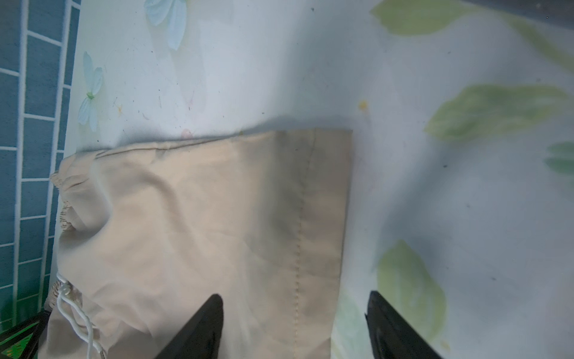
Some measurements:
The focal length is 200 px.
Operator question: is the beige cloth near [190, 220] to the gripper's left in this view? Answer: yes
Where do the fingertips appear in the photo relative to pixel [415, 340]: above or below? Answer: above
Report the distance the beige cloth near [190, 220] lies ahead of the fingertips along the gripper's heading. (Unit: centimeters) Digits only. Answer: 9.2
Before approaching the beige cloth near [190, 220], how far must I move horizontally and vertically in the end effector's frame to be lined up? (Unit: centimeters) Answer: left 9.1 and down 2.2
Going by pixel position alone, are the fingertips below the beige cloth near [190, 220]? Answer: yes
